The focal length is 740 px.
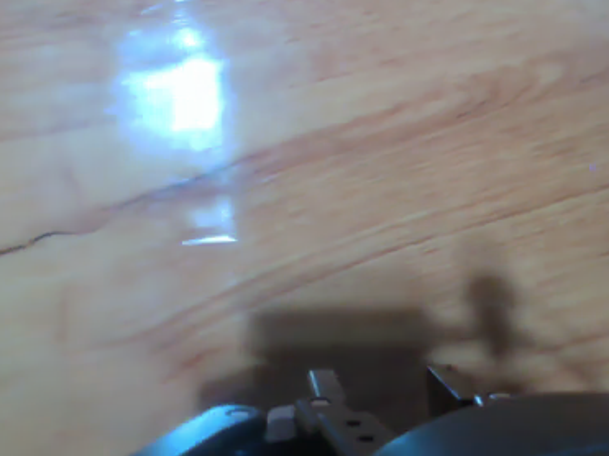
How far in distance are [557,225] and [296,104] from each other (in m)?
0.163

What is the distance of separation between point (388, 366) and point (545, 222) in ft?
0.396

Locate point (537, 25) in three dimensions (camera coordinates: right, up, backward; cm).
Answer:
(13.0, 11.3, -42.4)

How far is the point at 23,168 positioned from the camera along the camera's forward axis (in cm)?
39.1

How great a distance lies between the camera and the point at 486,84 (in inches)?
16.60

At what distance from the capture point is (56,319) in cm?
39.7

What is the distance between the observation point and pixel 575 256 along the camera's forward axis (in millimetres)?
432

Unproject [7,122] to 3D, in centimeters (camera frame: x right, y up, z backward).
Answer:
(-15.9, 5.7, -38.9)

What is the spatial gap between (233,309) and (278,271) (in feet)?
0.106

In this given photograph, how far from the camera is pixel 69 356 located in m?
0.399

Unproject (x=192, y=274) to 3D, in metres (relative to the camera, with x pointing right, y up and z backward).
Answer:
(-0.061, -0.026, -0.405)

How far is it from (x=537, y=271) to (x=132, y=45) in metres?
0.259

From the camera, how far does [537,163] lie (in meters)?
0.427

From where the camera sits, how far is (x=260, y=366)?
412mm

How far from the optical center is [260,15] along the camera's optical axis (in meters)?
0.404

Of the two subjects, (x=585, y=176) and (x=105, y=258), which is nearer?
(x=105, y=258)

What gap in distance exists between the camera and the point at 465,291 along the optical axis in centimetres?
42.5

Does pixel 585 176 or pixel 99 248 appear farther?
pixel 585 176

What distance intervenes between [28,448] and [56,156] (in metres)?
0.159

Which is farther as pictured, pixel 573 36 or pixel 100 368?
pixel 573 36

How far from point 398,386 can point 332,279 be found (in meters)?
0.071
